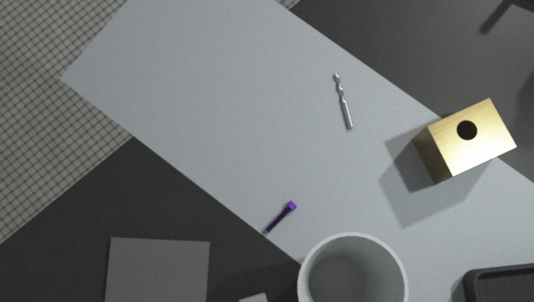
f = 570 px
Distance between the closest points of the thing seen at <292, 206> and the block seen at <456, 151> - 5.2 inches
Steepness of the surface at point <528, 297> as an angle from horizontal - 0°
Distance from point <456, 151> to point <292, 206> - 6.3 inches
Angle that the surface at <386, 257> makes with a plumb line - 7°
